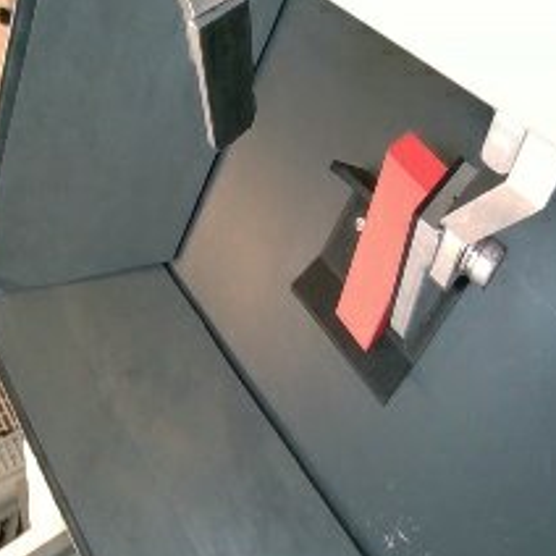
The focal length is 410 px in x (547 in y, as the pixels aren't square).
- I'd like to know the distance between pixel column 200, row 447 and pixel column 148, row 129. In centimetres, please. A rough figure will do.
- The distance is about 27 cm.
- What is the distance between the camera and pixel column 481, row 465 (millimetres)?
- About 345 mm from the camera.
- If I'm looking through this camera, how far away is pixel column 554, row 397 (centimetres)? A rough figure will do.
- Approximately 31 cm.
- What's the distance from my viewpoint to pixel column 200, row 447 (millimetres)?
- 444 mm or so.
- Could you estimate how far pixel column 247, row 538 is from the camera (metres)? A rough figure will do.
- Around 0.41 m.
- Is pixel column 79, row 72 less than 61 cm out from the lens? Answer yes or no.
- Yes
